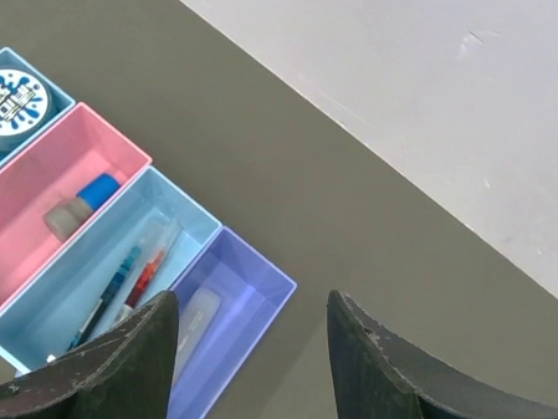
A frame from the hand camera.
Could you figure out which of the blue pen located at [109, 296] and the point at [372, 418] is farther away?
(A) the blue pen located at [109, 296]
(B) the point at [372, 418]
(A) the blue pen located at [109, 296]

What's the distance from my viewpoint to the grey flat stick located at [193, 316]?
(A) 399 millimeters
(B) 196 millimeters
(A) 399 millimeters

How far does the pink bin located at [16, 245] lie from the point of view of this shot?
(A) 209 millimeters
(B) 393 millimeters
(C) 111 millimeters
(B) 393 millimeters

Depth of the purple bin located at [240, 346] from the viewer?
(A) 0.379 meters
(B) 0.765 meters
(A) 0.379 meters

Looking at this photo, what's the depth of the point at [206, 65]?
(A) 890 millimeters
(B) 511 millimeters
(B) 511 millimeters

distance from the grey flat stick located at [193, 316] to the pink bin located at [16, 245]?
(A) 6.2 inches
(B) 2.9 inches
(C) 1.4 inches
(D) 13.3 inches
(A) 6.2 inches

